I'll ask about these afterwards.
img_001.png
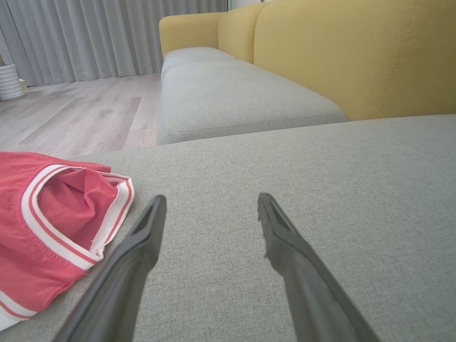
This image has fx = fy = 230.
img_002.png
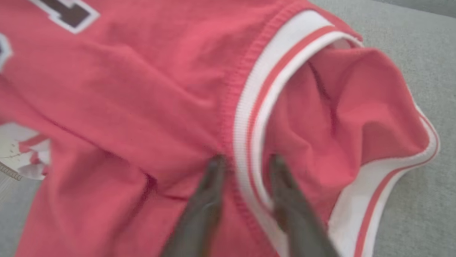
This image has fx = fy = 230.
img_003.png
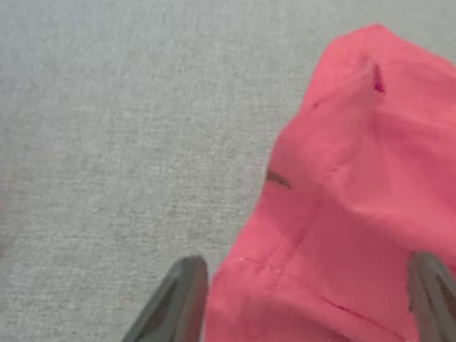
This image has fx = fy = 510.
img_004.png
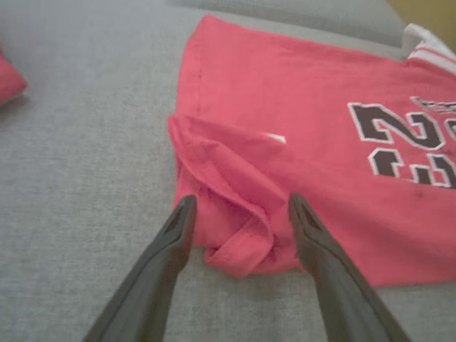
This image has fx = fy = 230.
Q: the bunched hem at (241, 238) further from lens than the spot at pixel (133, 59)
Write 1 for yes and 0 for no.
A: 0
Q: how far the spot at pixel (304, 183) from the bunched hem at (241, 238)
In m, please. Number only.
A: 0.05
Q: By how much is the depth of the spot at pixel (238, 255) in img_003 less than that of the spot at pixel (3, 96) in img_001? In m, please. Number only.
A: 2.37
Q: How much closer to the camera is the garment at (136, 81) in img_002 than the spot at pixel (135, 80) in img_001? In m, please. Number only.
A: 2.98
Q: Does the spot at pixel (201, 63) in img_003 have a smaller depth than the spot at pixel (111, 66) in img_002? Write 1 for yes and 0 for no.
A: 0
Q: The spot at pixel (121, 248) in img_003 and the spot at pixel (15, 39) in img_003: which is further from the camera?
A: spot at pixel (15, 39) in img_003
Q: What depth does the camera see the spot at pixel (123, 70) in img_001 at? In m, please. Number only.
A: 3.39
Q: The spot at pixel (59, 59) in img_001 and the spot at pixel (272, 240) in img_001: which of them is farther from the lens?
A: spot at pixel (59, 59) in img_001
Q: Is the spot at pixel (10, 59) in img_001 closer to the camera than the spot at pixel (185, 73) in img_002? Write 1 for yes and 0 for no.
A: 0
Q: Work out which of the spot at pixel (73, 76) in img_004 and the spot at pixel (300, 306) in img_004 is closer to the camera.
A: spot at pixel (300, 306) in img_004
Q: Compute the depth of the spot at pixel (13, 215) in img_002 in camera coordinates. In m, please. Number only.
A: 0.14
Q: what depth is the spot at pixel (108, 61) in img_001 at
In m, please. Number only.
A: 3.29
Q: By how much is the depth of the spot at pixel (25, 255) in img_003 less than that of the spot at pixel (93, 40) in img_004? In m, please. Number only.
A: 0.05
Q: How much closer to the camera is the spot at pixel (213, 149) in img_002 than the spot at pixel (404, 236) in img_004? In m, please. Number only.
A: 0.03
